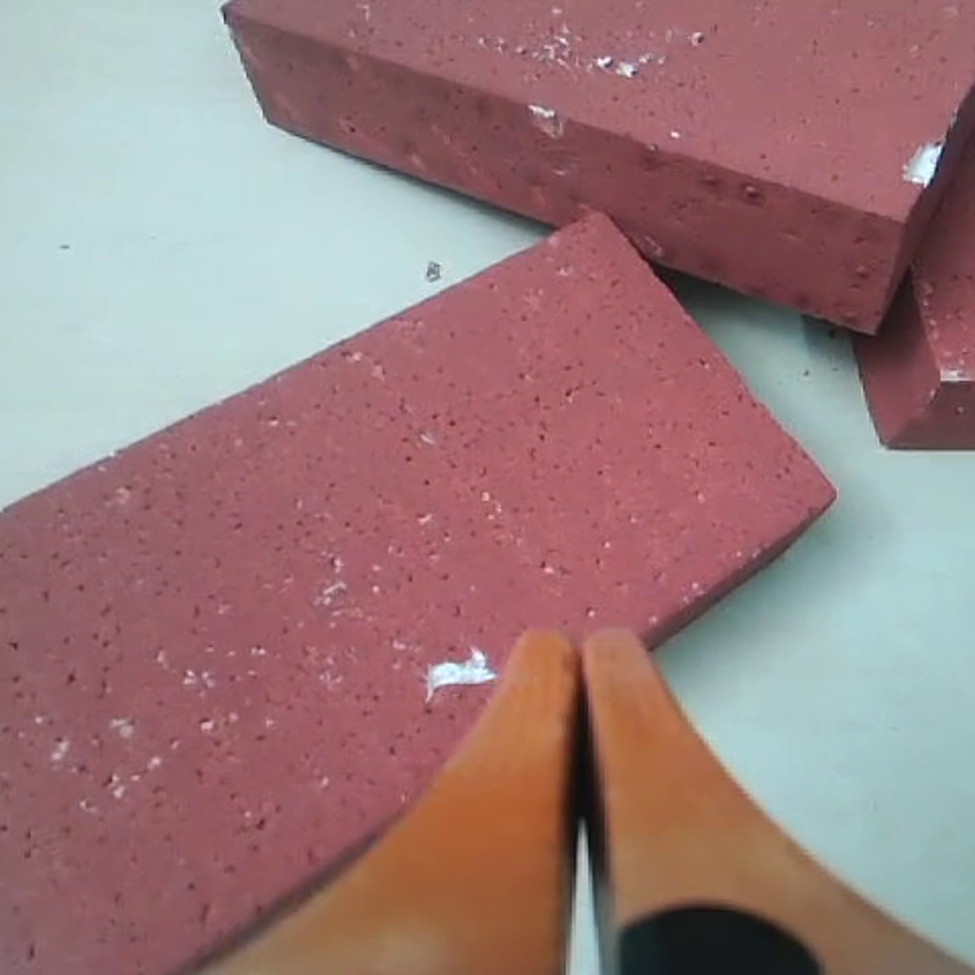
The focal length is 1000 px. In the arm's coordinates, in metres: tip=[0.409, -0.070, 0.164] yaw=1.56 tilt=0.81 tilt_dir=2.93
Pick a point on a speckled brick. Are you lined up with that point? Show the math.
Speckled brick: at (180, 650)
Spot straight below the gripper: (461, 806)
Gap right in the picture ≈ -0.069 m
Gap up in the picture ≈ 0.034 m
Picture right, in the arm's axes = (cos(yaw), sin(yaw)) = (cos(1.56), sin(1.56)) = (0.011, 1.000)
Picture up, in the arm's axes = (-sin(yaw), cos(yaw)) = (-1.000, 0.011)
Move = gap right × picture right + gap up × picture up = -0.069 × (0.011, 1.000) + 0.034 × (-1.000, 0.011) = (-0.035, -0.069) m
Goal = tip + move = (0.409, -0.070) + (-0.035, -0.069) = (0.374, -0.139) m
Distance to move = √((-0.035)² + (-0.069)²) = 0.077 m
Lined up (within 0.02 m)? 0.077 ≥ 0.02, so no
